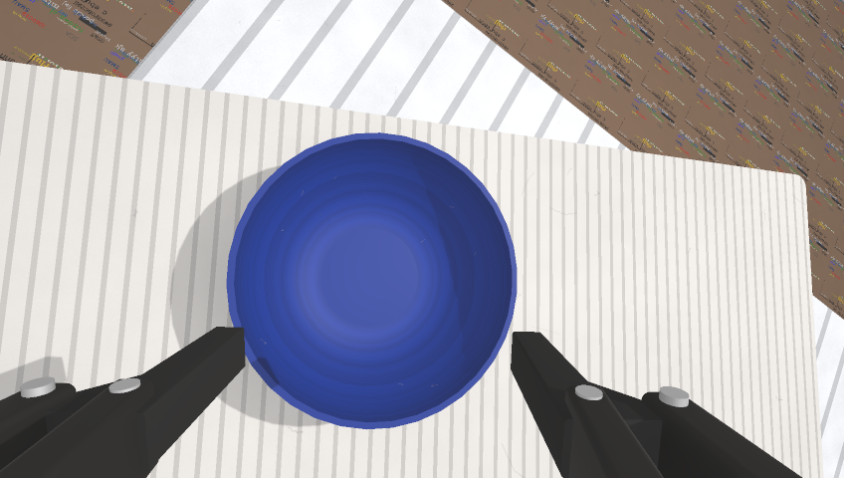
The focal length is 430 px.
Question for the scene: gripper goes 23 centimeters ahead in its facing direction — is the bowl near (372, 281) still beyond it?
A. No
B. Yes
A
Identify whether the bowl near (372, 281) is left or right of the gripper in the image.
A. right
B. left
B
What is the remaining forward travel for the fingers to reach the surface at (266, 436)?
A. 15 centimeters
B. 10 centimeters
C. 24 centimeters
B
